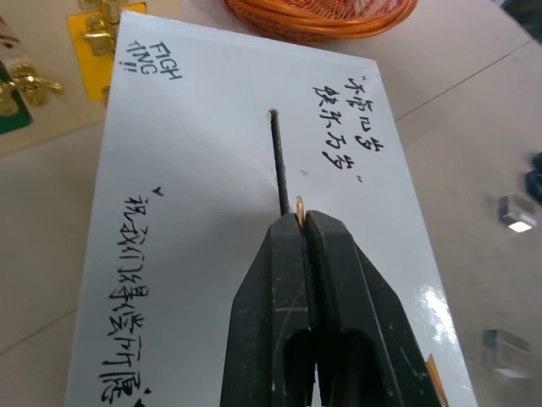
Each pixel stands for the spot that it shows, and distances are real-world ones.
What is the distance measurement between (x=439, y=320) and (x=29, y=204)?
0.825ft

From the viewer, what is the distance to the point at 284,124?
5.52 inches

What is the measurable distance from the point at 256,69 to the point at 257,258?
0.341 feet

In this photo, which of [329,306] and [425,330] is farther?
[425,330]

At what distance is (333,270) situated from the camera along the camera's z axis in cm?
6.7

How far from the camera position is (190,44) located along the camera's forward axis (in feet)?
0.480

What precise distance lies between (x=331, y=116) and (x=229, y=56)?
53 mm

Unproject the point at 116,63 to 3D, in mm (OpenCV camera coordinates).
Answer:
(-63, -57, 134)

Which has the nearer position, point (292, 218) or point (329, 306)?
point (329, 306)

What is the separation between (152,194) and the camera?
11.2 cm

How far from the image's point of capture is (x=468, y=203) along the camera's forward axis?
34.0 cm

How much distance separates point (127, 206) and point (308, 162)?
69 mm

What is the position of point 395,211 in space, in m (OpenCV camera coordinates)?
(0.051, 0.003, 0.138)

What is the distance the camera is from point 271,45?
161mm

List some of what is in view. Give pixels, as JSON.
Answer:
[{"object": "small shiny gold coin", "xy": [300, 212]}]

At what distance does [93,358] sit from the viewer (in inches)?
3.42

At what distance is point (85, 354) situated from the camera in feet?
0.285

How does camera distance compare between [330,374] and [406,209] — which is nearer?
[330,374]
